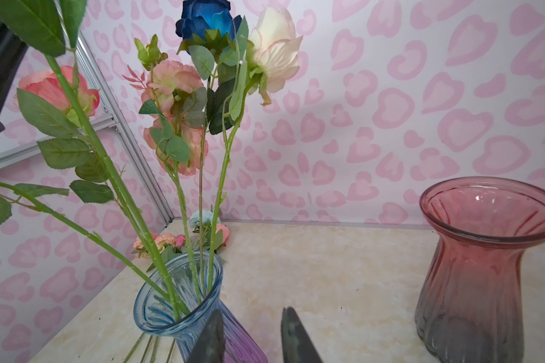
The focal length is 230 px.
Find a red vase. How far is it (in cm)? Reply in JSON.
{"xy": [490, 217], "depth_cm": 24.0}
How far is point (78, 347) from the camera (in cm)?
51.3
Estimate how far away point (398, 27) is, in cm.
38.6
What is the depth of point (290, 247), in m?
0.569
